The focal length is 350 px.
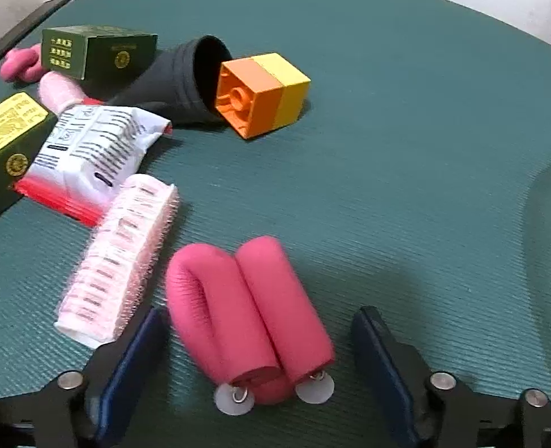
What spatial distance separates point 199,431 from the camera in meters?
0.103

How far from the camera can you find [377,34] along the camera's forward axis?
22.9 cm

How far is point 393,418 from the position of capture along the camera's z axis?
0.250 ft

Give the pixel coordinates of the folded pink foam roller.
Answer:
(249, 317)

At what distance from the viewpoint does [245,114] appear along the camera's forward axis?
0.165m

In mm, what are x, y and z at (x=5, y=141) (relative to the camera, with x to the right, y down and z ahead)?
(-129, -39, 128)

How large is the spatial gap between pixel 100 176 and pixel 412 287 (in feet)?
0.466

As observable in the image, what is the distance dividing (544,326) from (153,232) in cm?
18.6

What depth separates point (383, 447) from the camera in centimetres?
10.0

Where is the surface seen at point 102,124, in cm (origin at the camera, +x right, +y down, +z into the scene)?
(-7.6, -4.4, 13.7)

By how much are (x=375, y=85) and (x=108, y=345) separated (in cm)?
20.8

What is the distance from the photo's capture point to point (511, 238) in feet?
0.515

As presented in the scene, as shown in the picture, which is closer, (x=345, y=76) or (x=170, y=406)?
(x=170, y=406)

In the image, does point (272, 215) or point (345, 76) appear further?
point (345, 76)

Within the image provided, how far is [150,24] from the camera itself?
0.870ft

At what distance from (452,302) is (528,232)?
0.071 metres

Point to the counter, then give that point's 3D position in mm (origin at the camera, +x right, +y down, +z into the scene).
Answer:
(396, 119), at (74, -63, 196)

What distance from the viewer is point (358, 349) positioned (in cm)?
10.8
